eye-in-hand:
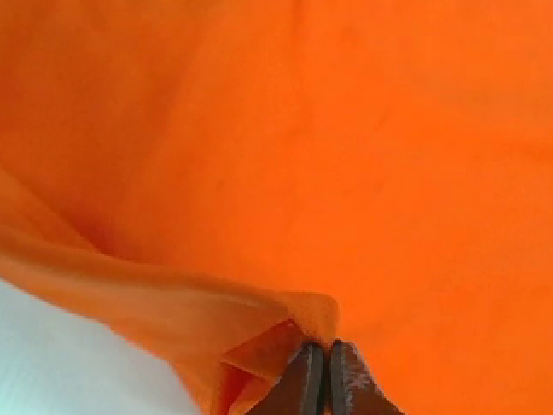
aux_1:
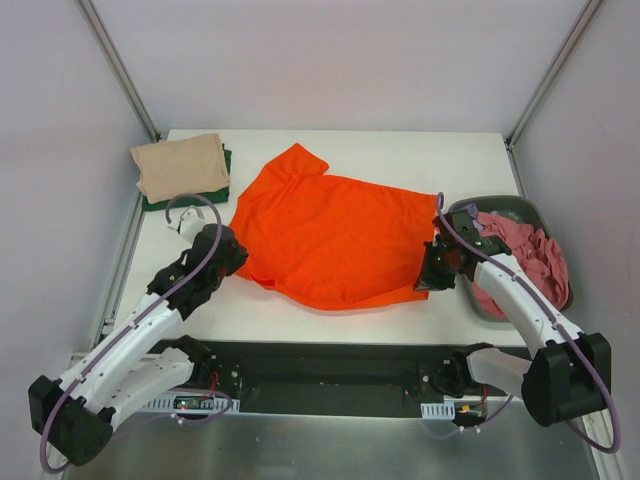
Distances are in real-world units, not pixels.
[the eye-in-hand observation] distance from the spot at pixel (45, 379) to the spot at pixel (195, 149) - 4.3 in
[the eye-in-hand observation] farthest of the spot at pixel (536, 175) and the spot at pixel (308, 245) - the spot at pixel (536, 175)
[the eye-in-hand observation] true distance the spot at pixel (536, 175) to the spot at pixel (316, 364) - 11.5 in
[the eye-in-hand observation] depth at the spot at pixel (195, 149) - 11.2 in
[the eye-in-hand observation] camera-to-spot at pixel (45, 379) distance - 10.3 in
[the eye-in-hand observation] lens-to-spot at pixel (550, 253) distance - 14.9 in
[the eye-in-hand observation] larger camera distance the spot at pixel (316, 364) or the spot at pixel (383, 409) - the spot at pixel (316, 364)
